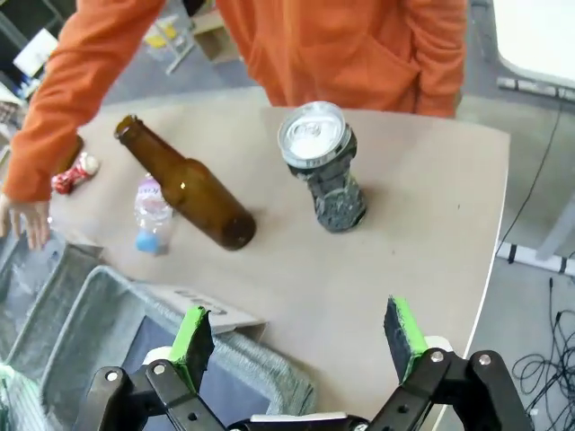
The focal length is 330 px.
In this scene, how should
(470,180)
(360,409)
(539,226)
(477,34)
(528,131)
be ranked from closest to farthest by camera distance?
1. (360,409)
2. (470,180)
3. (539,226)
4. (528,131)
5. (477,34)

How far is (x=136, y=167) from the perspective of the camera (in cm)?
57.1

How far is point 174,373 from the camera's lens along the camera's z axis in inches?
3.53

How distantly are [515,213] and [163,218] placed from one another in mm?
1259

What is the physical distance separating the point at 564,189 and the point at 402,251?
1296mm

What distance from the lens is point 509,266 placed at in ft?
3.33

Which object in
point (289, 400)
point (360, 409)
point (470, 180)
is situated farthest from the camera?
point (470, 180)

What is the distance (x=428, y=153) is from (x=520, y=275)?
0.98 meters

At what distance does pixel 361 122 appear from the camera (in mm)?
404

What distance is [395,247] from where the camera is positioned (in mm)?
311

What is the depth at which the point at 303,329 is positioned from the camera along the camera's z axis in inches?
12.12

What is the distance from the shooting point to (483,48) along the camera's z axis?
1525mm

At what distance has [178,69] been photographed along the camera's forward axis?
280.3 cm

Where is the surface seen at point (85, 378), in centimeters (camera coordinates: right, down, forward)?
(-27.5, 21.1, 34.8)

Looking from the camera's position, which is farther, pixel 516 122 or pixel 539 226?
pixel 516 122

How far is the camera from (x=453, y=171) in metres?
0.32

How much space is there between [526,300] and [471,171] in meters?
0.96

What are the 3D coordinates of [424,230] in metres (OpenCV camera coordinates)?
(0.136, 0.007, 0.307)

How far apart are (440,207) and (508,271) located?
98.1 centimetres

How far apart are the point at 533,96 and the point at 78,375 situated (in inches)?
79.05

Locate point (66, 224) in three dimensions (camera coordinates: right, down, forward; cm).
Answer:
(-48.5, 0.2, 60.1)

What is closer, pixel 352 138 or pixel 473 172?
pixel 352 138
